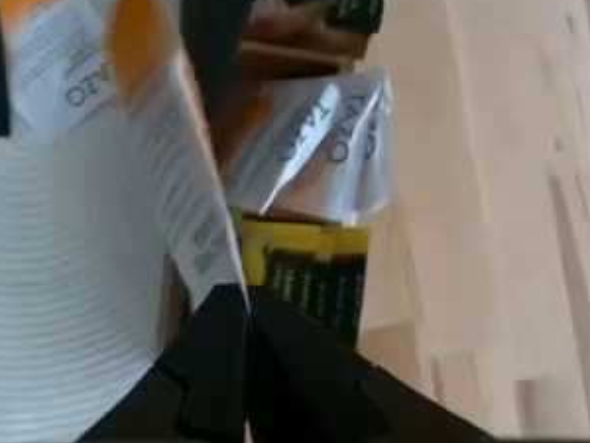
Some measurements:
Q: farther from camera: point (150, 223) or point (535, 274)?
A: point (535, 274)
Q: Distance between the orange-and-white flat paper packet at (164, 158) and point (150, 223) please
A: roughly 214 millimeters
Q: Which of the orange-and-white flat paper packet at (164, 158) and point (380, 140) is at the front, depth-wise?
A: the orange-and-white flat paper packet at (164, 158)
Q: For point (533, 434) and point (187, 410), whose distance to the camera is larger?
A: point (533, 434)
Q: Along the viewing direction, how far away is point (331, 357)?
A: roughly 78 millimeters
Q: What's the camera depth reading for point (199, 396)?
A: roughly 66 millimeters
